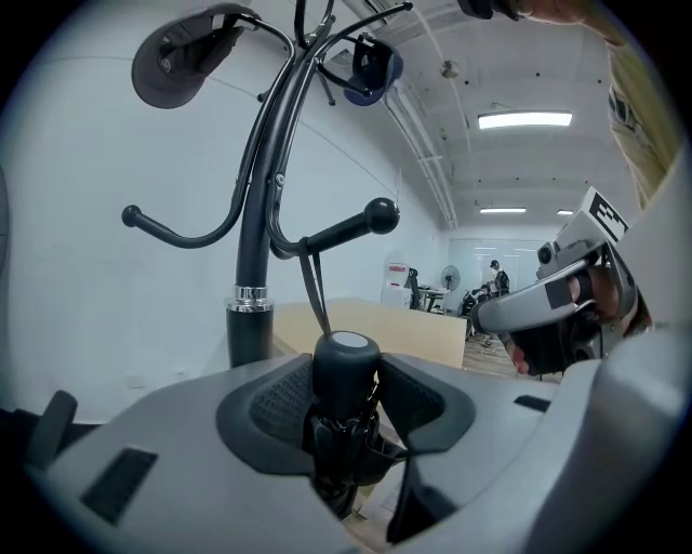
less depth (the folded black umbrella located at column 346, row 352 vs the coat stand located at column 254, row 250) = folded black umbrella
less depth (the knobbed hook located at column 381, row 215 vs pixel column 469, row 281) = knobbed hook located at column 381, row 215
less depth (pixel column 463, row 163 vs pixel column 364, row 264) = pixel column 364, row 264
